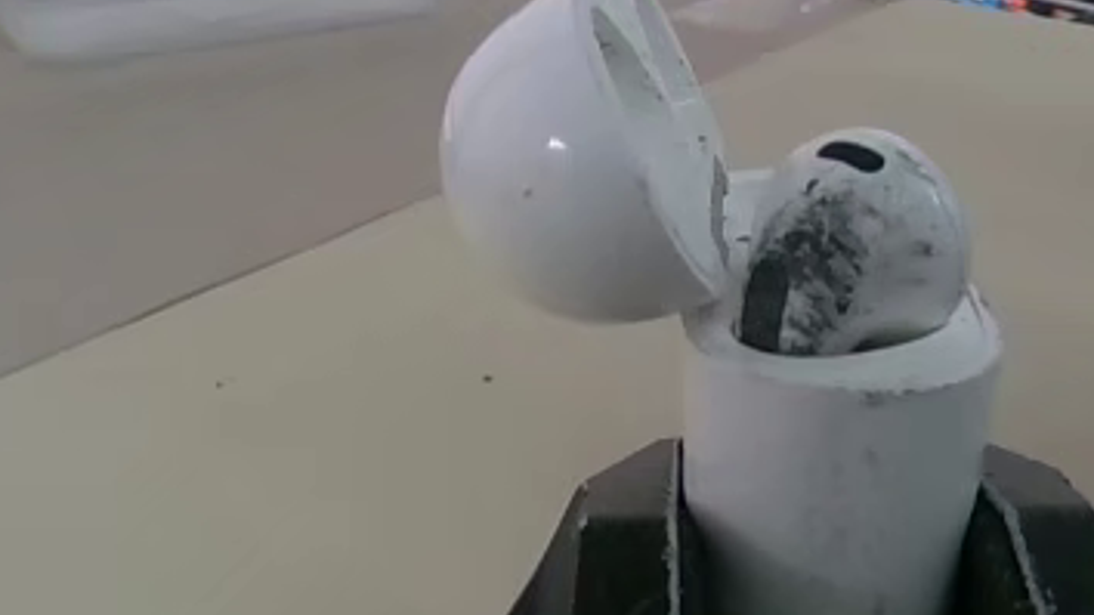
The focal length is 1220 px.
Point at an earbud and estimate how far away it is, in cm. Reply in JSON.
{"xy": [857, 264], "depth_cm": 7.2}
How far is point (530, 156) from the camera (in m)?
0.068
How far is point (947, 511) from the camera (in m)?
0.077
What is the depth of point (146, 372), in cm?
28.3
